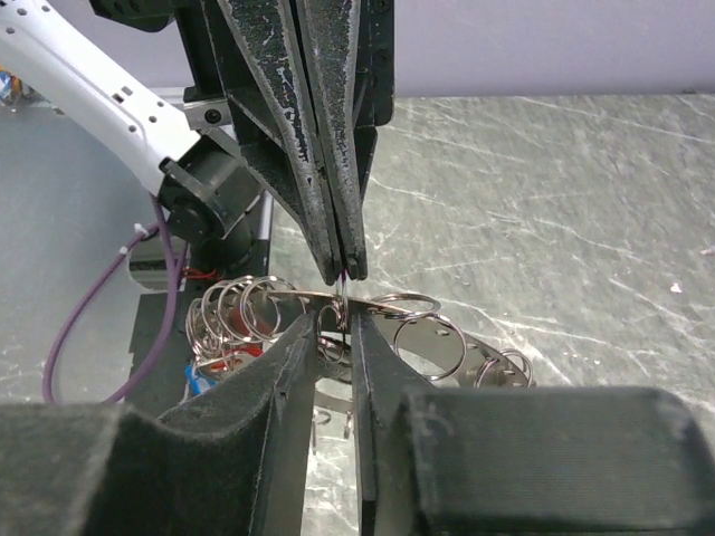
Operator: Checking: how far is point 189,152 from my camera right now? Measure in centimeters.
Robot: about 40.1 cm
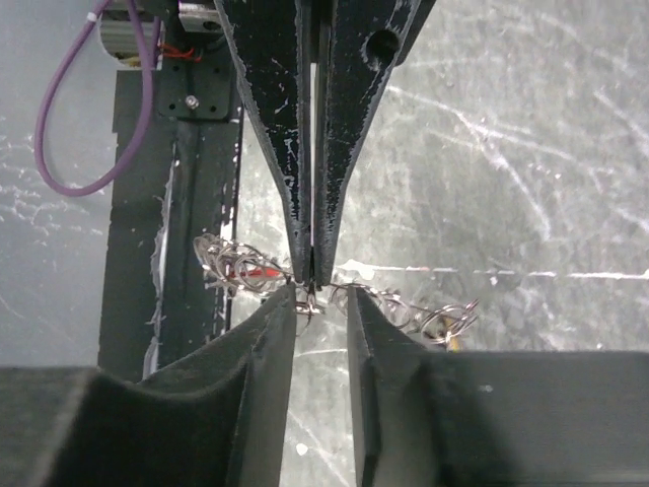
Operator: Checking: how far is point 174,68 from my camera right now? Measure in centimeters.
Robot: about 44.3 cm
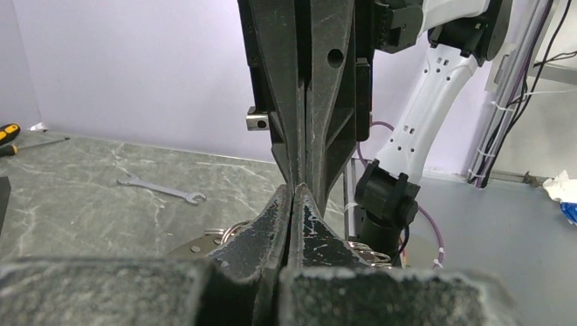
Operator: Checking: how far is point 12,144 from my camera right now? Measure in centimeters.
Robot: about 79.0 cm
